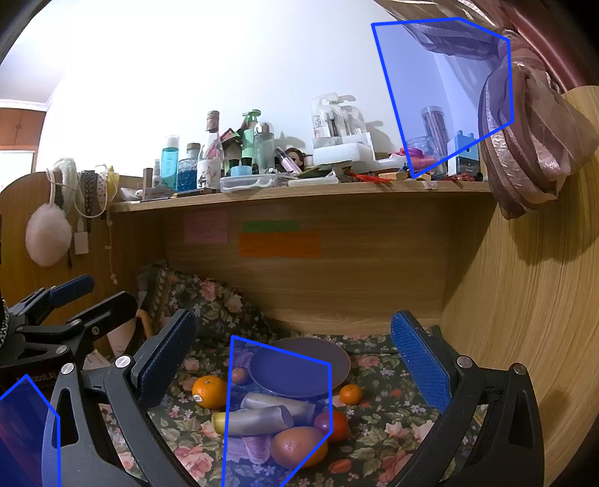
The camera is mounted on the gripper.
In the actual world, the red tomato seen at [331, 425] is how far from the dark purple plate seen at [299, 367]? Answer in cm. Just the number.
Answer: 19.4
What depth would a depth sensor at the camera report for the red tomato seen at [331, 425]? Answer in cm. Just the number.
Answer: 22.6
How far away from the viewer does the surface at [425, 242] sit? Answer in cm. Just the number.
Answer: 47.3
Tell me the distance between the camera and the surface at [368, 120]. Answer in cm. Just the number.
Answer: 47.4
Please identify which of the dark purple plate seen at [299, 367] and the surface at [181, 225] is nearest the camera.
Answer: dark purple plate seen at [299, 367]
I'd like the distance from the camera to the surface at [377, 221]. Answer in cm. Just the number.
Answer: 49.5
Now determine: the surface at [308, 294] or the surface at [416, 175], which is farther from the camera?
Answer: surface at [308, 294]
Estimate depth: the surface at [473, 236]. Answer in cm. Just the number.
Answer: 33.8
